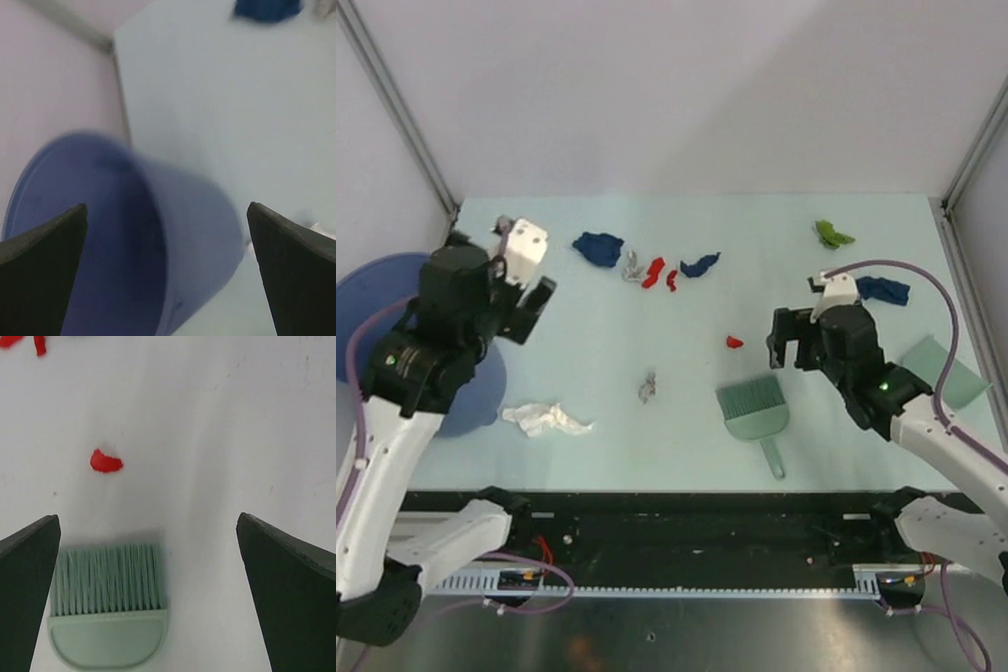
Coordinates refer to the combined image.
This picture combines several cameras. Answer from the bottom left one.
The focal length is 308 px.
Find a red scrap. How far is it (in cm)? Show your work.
Position in the image: (106, 460)
Edge pixels: (91, 456), (118, 470)
Span in pixels = √((118 - 91)² + (470 - 456)²) = 30 px
Physical span ≈ 3.3 cm
Depth = focal length · physical span / span in pixels = 308 · 3.3 / 30 = 33.9 cm
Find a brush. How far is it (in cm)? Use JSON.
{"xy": [108, 605], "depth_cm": 29.7}
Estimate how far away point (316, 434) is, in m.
0.302
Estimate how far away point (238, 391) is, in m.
0.328
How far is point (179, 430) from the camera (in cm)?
32.9
